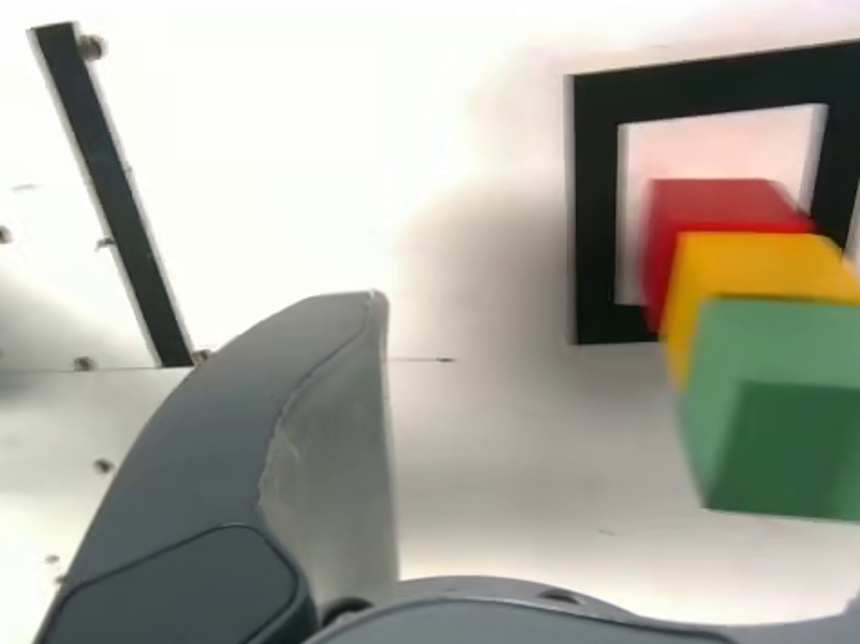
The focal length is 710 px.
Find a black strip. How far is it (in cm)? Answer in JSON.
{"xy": [71, 78], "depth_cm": 26.5}
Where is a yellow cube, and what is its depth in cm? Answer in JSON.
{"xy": [717, 263], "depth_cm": 19.5}
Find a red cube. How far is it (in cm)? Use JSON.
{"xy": [681, 205], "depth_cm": 22.9}
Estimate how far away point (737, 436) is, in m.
0.159
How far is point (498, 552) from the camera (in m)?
0.364
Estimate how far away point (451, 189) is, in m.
0.263
